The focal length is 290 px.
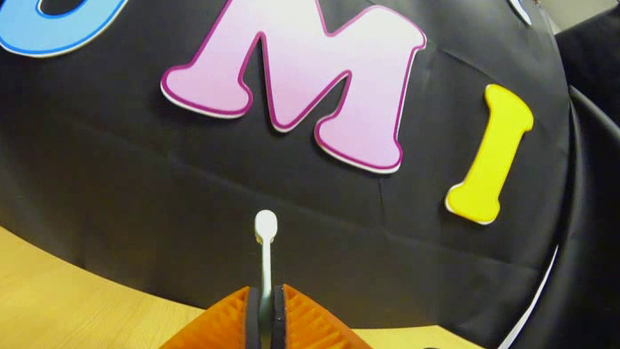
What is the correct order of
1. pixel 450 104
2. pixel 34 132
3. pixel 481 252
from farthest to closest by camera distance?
pixel 481 252, pixel 450 104, pixel 34 132

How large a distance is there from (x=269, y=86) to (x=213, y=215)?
0.687 feet

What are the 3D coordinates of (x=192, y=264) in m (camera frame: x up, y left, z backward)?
(-0.154, 0.170, -0.376)

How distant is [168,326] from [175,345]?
34.7 centimetres

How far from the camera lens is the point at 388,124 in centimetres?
40.3

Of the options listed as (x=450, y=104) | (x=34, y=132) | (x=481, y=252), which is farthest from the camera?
(x=481, y=252)

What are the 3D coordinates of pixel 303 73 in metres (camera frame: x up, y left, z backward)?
(0.152, 0.006, -0.358)

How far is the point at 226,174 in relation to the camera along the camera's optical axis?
0.353m

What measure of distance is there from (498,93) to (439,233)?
34.7cm

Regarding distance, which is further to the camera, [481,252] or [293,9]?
[481,252]

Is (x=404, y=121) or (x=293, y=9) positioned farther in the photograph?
(x=404, y=121)

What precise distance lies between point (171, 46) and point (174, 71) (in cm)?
4.2

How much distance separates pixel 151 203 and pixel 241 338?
1.040 ft

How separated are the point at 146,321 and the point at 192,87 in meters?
0.384

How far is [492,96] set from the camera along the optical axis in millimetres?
474

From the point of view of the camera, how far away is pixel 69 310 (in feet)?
0.756

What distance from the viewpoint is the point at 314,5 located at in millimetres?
356

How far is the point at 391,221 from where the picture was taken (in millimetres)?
426

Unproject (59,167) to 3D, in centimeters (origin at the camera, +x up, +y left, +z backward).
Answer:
(0.7, 35.8, -29.1)

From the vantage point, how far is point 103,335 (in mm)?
225

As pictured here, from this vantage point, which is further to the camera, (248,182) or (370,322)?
(370,322)

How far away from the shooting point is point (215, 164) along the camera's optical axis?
34.7 cm

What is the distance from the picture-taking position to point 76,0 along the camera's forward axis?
0.753 feet
